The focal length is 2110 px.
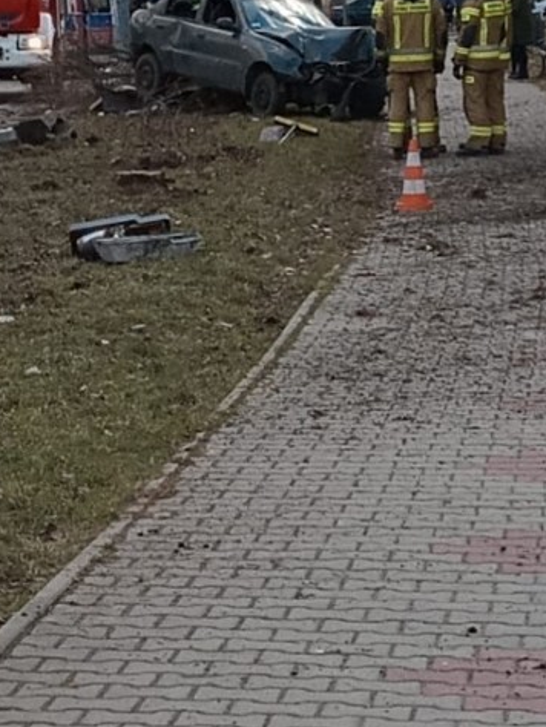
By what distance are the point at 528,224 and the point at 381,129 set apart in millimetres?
10507

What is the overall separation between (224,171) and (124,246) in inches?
257

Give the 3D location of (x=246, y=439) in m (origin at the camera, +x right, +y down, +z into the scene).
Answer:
(-0.12, 0.33, 9.15)

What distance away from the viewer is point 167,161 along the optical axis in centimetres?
2161

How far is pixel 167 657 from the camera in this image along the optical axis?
6066mm

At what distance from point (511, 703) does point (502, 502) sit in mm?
2340

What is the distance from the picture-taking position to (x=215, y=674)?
5908 millimetres

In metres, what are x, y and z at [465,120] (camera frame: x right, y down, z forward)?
(2.25, -2.85, 24.85)

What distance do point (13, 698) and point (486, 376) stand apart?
521 centimetres

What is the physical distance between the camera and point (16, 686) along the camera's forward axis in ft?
19.0

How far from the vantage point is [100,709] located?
18.4ft

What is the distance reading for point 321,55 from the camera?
88.8 ft

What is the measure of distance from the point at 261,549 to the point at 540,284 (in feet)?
21.3

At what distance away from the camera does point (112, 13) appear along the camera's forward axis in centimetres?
4803

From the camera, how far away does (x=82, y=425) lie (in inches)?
365

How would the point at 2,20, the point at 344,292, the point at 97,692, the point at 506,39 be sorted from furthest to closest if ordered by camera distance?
the point at 2,20 → the point at 506,39 → the point at 344,292 → the point at 97,692

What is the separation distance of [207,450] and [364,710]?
3.44 metres

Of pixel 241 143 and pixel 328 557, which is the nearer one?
pixel 328 557

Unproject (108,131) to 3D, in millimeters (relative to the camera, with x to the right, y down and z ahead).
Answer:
(-2035, -2873, 25964)

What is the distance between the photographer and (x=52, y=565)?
282 inches

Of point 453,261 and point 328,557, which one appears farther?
point 453,261

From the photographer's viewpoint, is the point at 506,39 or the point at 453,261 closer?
the point at 453,261

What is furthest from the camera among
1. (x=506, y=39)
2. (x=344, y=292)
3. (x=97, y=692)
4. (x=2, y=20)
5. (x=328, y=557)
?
(x=2, y=20)
